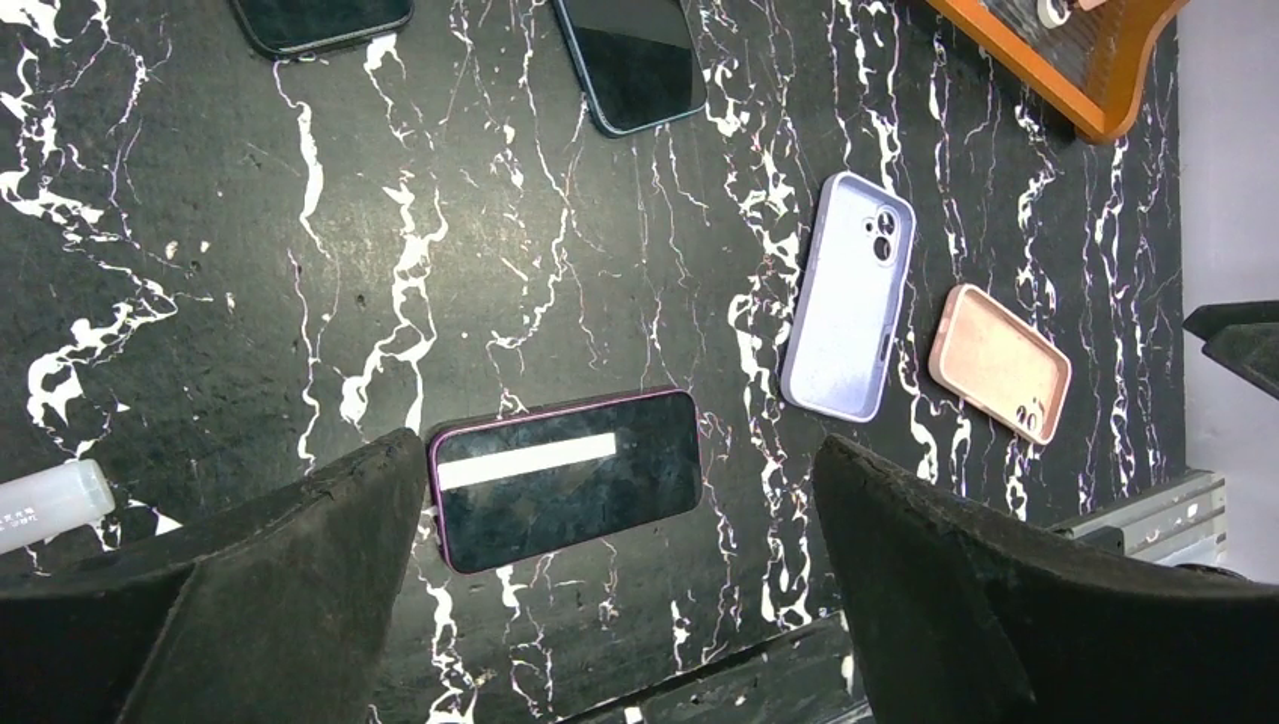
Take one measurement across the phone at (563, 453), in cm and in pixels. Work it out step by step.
Real span ≈ 7.1 cm
Edge pixels: (555, 405), (579, 542)
Apparent span = √((579 - 555)² + (542 - 405)²) = 139 px
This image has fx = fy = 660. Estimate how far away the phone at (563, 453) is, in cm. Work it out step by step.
Depth = focal length · real span / apparent span = 660 · 7.1 / 139 = 33.7 cm
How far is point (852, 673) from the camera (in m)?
0.444
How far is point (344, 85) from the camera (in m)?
0.285
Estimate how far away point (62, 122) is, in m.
0.242
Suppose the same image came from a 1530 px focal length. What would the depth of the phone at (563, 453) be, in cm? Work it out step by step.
Depth = focal length · real span / apparent span = 1530 · 7.1 / 139 = 78.2 cm
